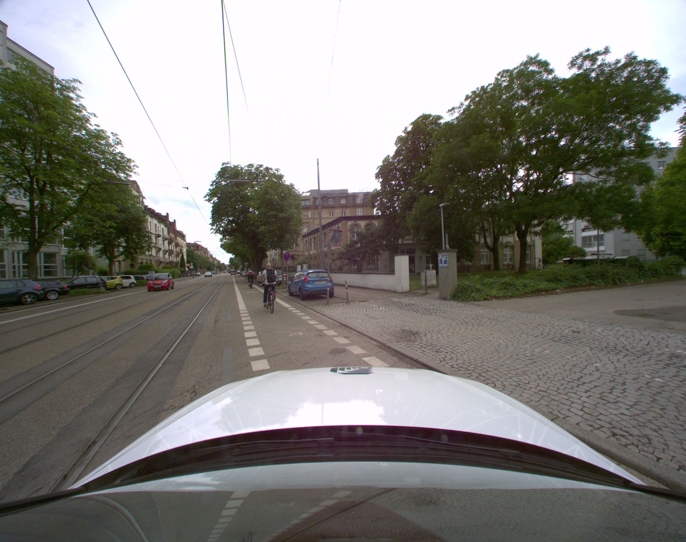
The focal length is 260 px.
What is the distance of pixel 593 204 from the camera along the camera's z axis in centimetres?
1348

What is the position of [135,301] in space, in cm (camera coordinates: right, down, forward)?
(-1137, 169, 1376)

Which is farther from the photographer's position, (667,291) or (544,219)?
(544,219)

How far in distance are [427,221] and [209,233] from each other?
112 feet

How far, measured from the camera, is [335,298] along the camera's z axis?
40.2 ft

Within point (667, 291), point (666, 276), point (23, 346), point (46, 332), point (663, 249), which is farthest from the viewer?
point (663, 249)

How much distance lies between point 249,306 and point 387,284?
7.14 meters

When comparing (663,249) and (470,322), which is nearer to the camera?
(470,322)

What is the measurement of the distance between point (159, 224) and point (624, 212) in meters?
90.6

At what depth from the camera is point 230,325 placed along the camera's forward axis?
278 inches

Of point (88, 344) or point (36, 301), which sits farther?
point (36, 301)

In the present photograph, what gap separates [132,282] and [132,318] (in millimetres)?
27097

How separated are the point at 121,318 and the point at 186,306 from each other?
2.79 metres

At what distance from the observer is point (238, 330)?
6.40m

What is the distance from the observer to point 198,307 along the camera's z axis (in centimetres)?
1064

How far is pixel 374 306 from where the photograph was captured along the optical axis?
9500 mm

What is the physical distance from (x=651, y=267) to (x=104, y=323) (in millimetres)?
26413

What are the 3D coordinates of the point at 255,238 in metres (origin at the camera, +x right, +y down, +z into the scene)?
(-13.11, -4.28, 36.28)

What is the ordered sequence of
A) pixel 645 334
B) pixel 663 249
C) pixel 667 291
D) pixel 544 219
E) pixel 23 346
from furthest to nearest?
pixel 663 249, pixel 544 219, pixel 667 291, pixel 23 346, pixel 645 334

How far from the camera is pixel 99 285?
2169 cm

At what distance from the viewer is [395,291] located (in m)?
13.1

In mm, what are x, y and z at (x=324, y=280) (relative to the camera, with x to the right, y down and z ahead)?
(-1118, 533, 12423)

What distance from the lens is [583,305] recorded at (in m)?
7.80
